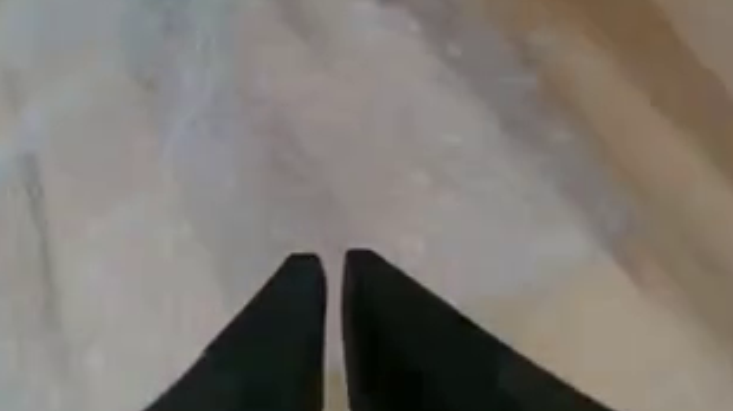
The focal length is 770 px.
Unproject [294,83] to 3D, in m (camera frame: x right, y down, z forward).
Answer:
(-0.024, -0.040, 0.250)

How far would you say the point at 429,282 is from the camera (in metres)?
0.212

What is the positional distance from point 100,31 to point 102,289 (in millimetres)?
107

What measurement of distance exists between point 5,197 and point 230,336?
0.225 meters

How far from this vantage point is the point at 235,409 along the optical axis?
2.42 inches

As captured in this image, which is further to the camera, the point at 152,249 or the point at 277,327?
the point at 152,249

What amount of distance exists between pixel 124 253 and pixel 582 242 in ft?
0.453

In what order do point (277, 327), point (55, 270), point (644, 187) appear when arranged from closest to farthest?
1. point (277, 327)
2. point (644, 187)
3. point (55, 270)

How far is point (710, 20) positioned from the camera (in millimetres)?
218

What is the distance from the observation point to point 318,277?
0.097m

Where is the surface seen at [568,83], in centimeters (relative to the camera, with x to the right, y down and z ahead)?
(5.6, -3.5, 22.3)

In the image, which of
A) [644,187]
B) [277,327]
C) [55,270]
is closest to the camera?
[277,327]

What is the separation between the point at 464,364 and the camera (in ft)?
0.237

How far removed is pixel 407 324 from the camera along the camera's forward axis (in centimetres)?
8.1

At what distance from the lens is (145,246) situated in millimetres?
241

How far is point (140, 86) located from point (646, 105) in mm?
166

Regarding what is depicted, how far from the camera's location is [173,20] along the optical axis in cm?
27.7

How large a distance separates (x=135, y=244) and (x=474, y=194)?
4.24 inches

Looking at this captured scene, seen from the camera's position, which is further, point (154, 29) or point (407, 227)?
point (154, 29)

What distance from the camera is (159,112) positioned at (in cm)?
26.1

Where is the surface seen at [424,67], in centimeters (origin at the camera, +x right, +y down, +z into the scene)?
(1.7, -4.3, 23.8)

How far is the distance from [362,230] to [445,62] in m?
0.058
